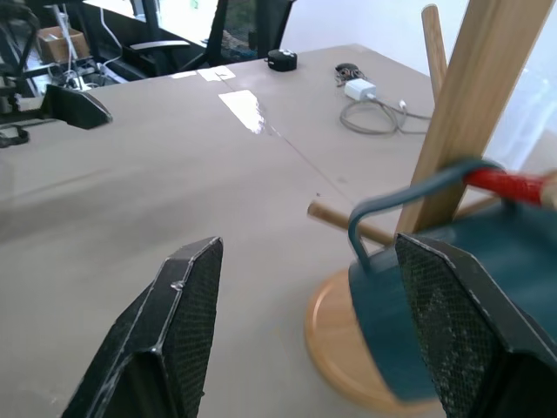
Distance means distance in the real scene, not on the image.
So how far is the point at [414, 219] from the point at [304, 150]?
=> 30.4 cm
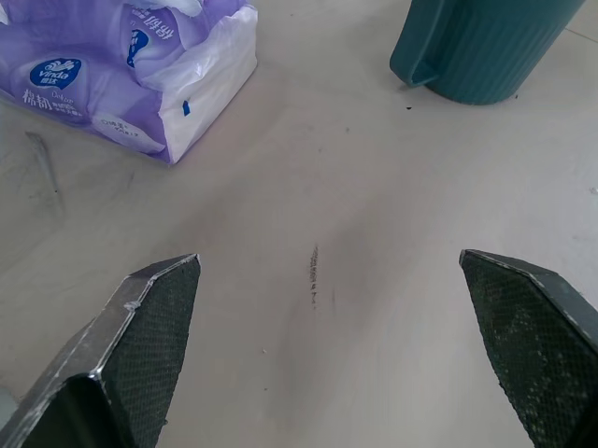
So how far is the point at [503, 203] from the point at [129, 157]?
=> 20.3 cm
